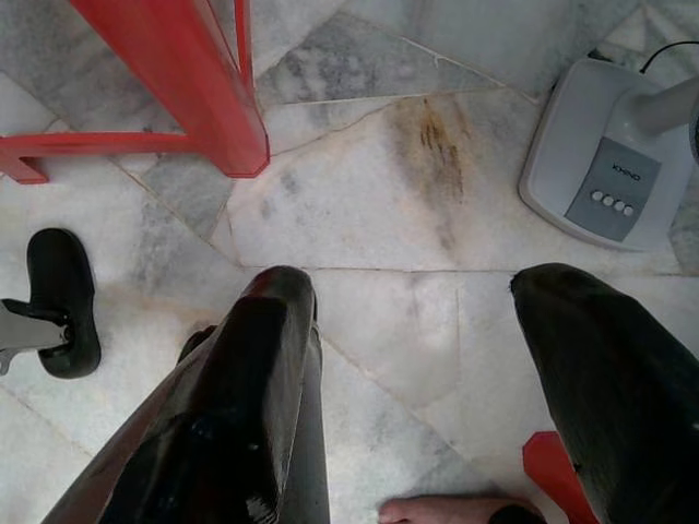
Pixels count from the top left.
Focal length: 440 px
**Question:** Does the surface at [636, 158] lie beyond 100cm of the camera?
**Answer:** No

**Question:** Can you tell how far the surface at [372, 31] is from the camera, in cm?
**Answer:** 63.2cm

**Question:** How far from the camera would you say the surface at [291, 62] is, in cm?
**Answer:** 62.1cm

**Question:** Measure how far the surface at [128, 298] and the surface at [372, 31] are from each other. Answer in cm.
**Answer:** 51.3cm

